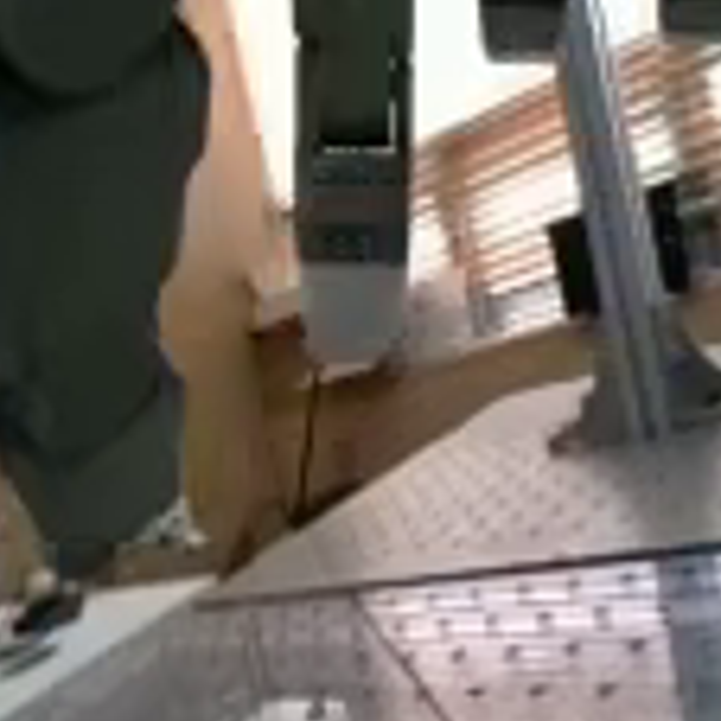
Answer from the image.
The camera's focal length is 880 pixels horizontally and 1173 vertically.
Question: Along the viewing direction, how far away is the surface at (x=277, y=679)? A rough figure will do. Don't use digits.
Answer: Three hundred seventy-one millimetres

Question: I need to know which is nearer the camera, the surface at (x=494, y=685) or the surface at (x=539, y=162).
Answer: The surface at (x=494, y=685)

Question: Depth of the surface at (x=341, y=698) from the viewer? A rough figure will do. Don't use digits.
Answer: Three hundred twenty-nine millimetres

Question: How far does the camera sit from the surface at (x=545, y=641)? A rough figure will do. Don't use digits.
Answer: Three hundred seven millimetres

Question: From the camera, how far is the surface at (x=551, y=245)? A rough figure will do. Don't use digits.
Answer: Two thousand five hundred sixty-five millimetres

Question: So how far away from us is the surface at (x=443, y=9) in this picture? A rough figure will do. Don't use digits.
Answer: Two thousand nine hundred forty-five millimetres

